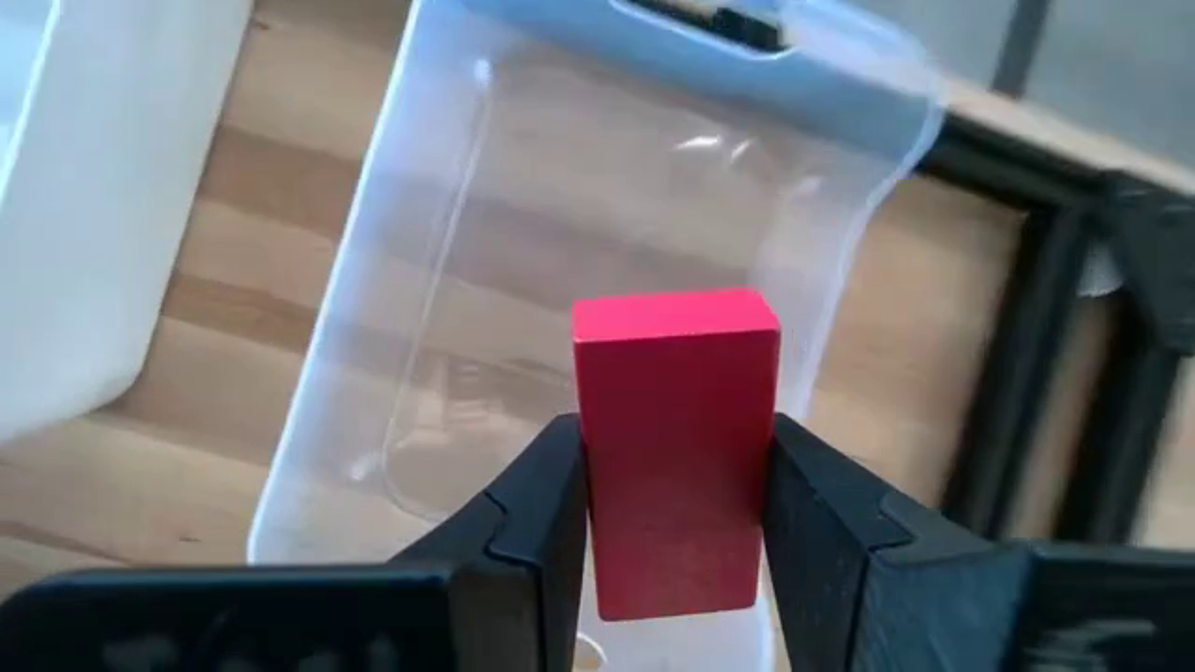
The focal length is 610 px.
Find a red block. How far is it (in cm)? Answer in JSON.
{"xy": [674, 351], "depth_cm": 8.6}
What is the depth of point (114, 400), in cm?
21.7
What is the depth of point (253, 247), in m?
0.222
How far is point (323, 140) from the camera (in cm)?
22.3
